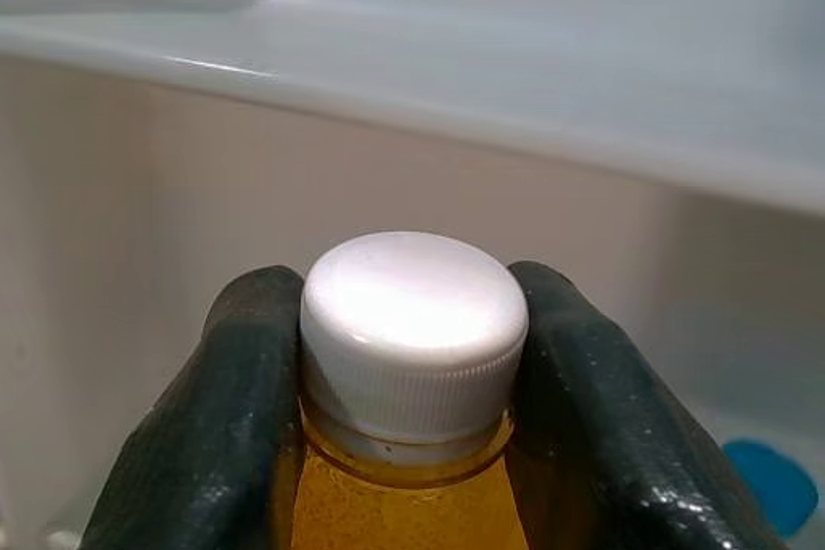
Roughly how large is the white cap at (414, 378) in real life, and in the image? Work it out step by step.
Real size ≈ 3.1 cm
Opposite edges: (414, 232), (414, 463)
Apparent size = 463 - 232 = 231 px
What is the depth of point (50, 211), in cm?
23.1
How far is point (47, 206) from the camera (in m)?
0.23
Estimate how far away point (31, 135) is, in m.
0.21
